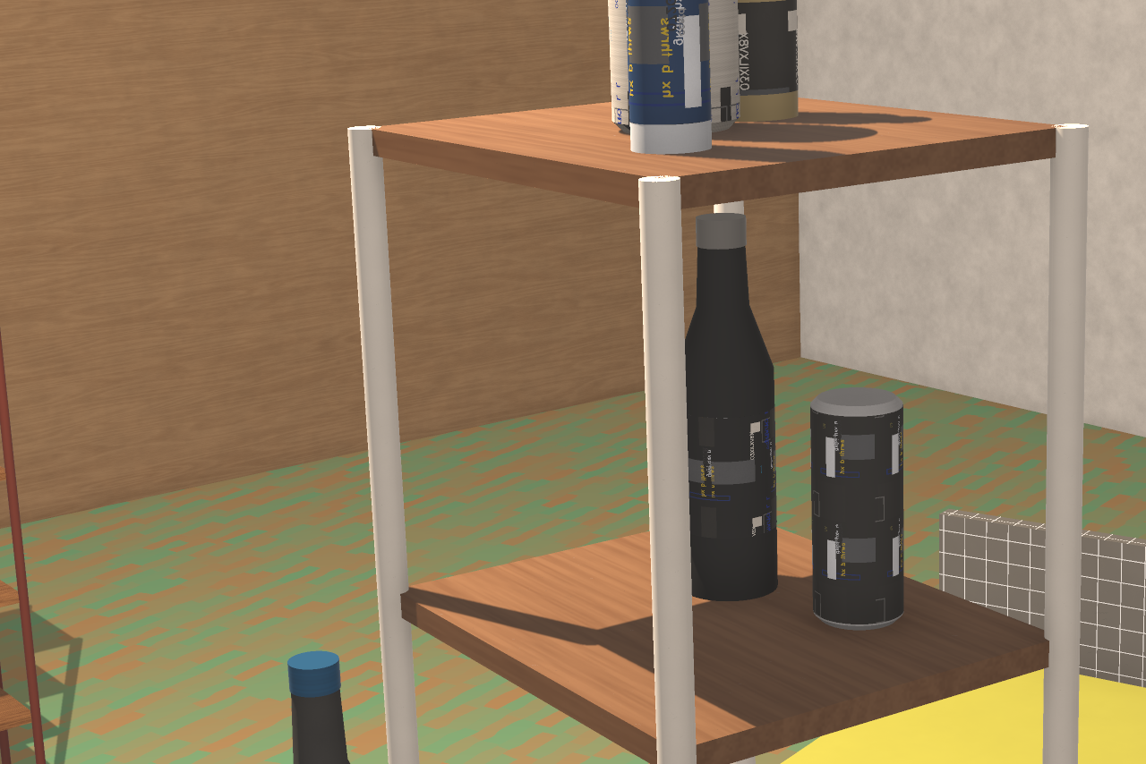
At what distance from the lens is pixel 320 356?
516.1cm

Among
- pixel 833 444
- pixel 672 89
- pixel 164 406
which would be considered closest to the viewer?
pixel 672 89

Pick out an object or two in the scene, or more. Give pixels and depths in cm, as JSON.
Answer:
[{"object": "bottle", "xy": [729, 425], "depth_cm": 125.7}]

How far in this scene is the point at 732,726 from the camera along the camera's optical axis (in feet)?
3.59

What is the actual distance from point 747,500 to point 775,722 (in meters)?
0.20

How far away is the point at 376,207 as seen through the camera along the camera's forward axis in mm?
1264

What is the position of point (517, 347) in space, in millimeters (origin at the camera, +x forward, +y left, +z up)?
(5503, 143, 90)

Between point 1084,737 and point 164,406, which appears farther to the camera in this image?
point 164,406

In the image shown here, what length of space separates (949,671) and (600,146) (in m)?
0.34

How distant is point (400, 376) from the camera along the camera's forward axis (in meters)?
5.30

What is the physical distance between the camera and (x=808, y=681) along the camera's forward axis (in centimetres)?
115.2

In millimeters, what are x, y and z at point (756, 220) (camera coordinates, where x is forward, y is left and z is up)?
(5911, -512, 452)

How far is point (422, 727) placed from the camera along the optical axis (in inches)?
138.99

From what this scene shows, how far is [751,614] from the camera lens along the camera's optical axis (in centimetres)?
126.0

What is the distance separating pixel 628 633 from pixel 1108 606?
83.3cm

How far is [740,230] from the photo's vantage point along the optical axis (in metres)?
1.25

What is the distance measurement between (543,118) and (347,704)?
2504 millimetres

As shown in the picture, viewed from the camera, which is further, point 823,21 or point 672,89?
point 823,21
